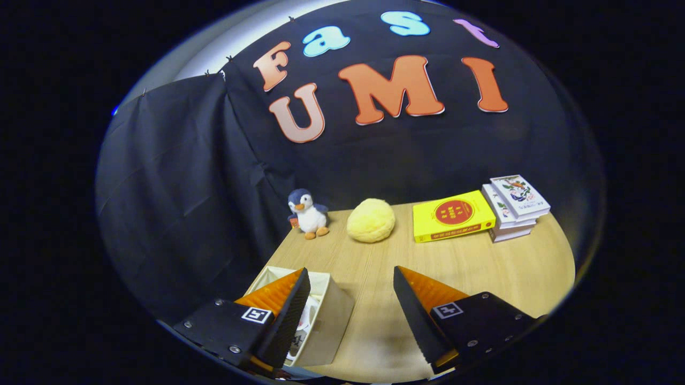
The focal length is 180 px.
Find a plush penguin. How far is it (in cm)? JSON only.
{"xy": [307, 212], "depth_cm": 67.3}
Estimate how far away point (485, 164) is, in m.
0.58
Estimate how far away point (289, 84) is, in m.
0.64
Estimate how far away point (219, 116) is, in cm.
71.2
